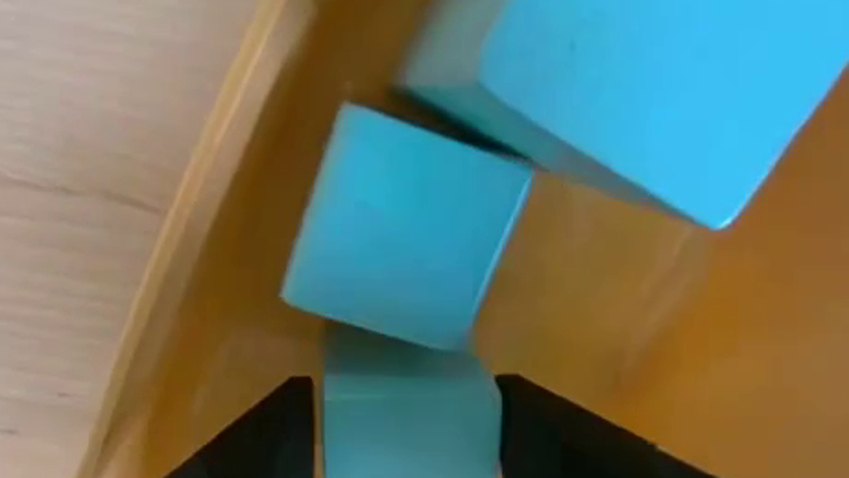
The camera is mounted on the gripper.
What is the current distance between the fingertips and the mint-green cube @ (x=406, y=471) in centimeters? Digits only.
1.5
